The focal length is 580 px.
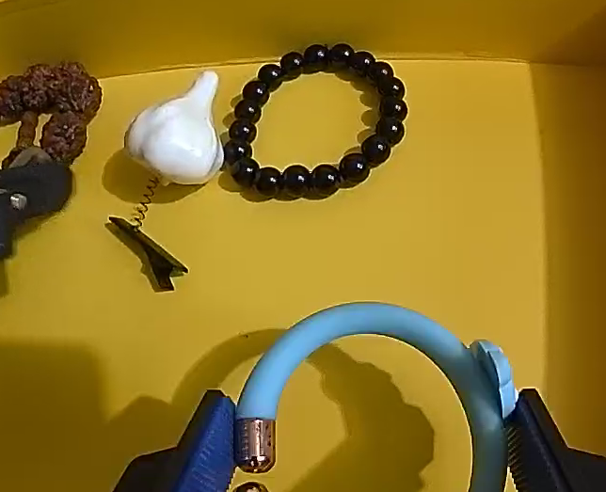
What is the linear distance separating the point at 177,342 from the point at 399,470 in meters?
0.077

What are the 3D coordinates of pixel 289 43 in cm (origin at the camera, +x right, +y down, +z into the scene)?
(-0.6, -7.8, 21.6)

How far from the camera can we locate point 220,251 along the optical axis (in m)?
0.187

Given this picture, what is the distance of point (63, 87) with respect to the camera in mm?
228

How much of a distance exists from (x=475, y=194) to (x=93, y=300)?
0.131 metres

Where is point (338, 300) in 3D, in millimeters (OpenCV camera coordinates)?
(10, 16, 170)

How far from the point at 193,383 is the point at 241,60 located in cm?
13.0

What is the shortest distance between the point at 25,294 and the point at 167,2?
12.2 cm

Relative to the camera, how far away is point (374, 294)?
6.61 inches

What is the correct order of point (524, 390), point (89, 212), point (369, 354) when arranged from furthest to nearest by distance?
point (89, 212) → point (369, 354) → point (524, 390)

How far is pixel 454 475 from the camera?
139 millimetres

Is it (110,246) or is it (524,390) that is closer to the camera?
(524,390)

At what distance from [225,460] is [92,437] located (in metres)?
0.079

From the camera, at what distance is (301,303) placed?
17.2cm

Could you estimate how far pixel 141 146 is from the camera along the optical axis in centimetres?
17.6

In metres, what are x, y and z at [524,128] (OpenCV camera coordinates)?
(0.074, -0.040, 0.184)

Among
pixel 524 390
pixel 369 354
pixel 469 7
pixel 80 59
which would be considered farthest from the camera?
pixel 80 59

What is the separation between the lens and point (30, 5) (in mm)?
215

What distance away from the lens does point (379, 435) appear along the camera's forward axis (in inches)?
5.86

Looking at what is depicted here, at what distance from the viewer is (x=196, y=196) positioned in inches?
7.86

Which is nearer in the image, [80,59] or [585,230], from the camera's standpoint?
[585,230]
